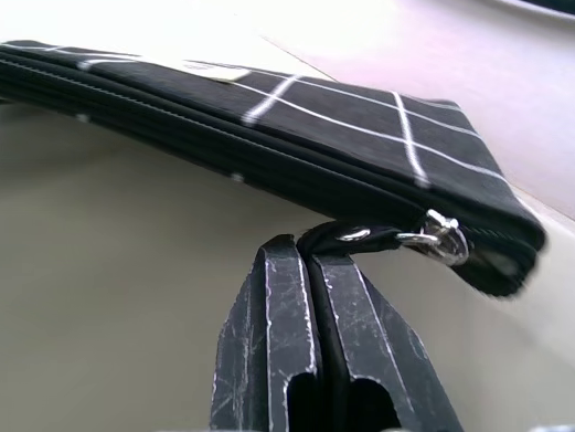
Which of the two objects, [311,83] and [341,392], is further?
[311,83]

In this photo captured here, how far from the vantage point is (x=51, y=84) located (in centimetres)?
10.2

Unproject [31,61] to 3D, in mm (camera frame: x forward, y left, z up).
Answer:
(103, 64, 39)

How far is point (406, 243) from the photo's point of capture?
9.3 centimetres

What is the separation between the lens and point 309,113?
0.119 m

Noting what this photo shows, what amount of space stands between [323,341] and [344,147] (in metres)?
0.049

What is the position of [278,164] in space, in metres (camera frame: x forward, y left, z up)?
(0.094, 0.002, 0.011)

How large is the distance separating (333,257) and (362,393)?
3.0 centimetres

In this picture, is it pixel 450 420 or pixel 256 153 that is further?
pixel 256 153

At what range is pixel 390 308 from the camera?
7.2 cm

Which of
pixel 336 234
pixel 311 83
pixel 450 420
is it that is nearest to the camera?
pixel 450 420

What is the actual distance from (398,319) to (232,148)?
0.050m

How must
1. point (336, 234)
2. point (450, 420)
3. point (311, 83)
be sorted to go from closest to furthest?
point (450, 420) → point (336, 234) → point (311, 83)

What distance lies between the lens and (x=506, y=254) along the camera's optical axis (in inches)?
3.74

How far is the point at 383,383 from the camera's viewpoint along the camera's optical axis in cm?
5.9

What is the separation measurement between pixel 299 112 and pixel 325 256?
4.9 centimetres

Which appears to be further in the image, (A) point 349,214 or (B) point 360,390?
(A) point 349,214

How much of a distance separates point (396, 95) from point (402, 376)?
0.401 feet

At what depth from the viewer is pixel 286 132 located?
97 mm

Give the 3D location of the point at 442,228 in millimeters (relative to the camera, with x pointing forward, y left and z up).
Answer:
(93, -32, -2)

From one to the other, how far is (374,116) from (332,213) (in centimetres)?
5.5

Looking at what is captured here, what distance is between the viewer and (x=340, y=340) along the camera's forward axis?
6.3cm

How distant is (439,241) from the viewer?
9.3cm
